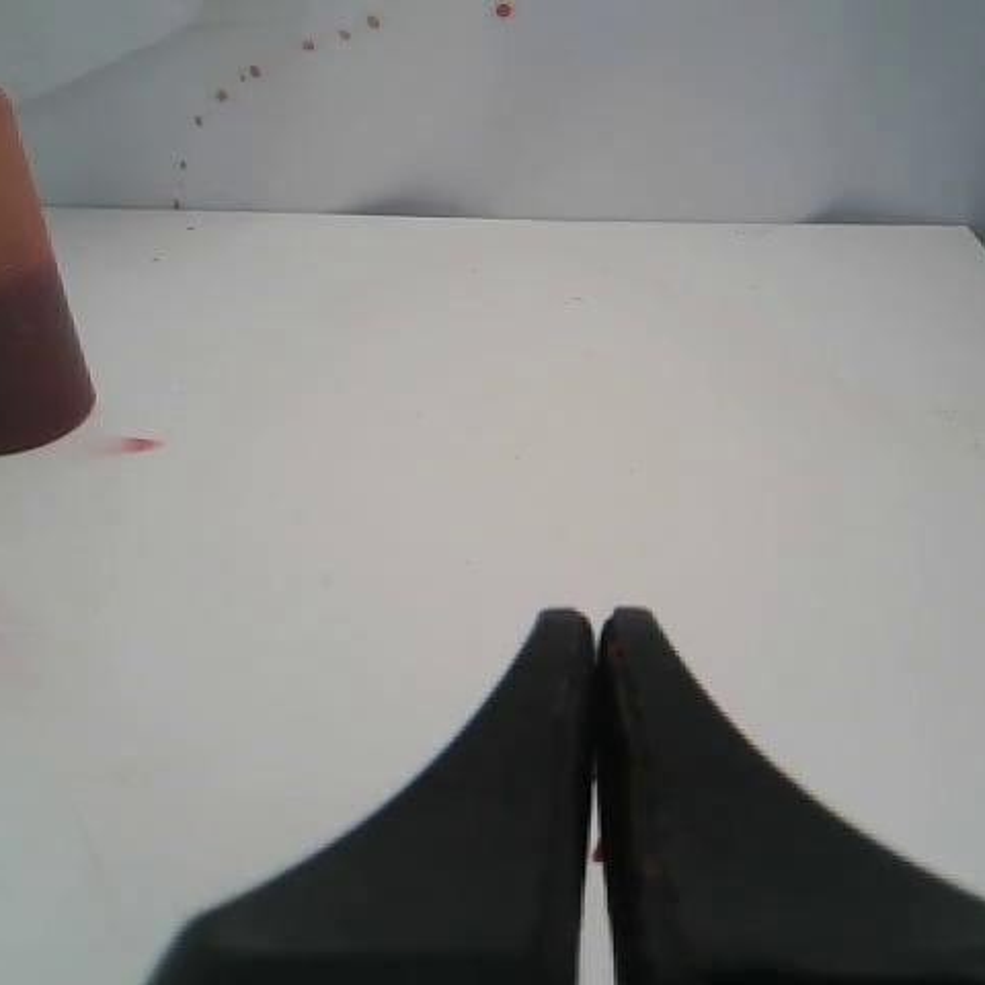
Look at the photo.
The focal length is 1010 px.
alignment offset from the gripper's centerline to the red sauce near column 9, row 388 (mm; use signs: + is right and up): -246, -56
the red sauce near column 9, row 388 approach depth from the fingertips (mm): 328
